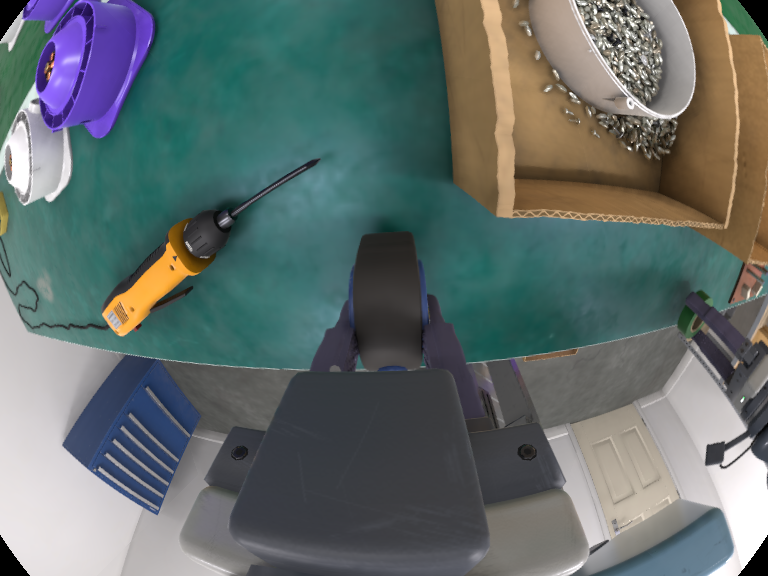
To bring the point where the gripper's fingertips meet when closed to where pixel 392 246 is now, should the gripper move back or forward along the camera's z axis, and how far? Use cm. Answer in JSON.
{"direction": "back", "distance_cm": 2.5}

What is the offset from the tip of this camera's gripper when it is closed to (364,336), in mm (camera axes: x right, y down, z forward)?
(-13, 10, -41)

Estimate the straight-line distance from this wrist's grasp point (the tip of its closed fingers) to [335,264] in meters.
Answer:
0.062

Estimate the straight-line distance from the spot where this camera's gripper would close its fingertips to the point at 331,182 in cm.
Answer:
9.2

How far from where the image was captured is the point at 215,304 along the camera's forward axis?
0.227m

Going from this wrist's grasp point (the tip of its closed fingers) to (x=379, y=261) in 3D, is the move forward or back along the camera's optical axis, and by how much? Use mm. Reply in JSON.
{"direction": "back", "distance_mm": 34}

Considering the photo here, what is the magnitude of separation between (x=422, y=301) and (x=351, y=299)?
1.33 inches

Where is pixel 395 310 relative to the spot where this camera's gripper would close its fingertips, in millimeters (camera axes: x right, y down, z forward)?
(1, -2, -44)

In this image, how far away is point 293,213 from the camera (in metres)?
0.183

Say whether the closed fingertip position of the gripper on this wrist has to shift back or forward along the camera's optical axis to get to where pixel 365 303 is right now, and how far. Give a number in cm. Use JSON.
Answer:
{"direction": "back", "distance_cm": 4.4}

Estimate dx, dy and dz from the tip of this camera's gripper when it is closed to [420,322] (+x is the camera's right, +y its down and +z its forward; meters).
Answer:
(0.012, 0.003, -0.043)

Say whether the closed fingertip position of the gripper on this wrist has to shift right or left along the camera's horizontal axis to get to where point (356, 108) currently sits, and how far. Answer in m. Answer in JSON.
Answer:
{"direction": "left", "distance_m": 0.022}

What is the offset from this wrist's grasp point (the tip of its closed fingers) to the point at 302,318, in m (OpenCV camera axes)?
(-0.075, 0.014, 0.062)

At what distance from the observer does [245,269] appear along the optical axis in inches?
8.16

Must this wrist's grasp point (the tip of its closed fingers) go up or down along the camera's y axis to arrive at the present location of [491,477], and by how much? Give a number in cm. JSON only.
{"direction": "down", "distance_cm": 2.6}

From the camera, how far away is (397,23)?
0.115 m

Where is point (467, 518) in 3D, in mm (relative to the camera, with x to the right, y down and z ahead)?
(9, 25, 22)

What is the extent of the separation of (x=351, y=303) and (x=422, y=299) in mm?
34

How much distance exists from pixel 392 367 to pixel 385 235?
0.245 ft

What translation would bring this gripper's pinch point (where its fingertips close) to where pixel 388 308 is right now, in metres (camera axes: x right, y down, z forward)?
(-0.002, -0.003, -0.044)
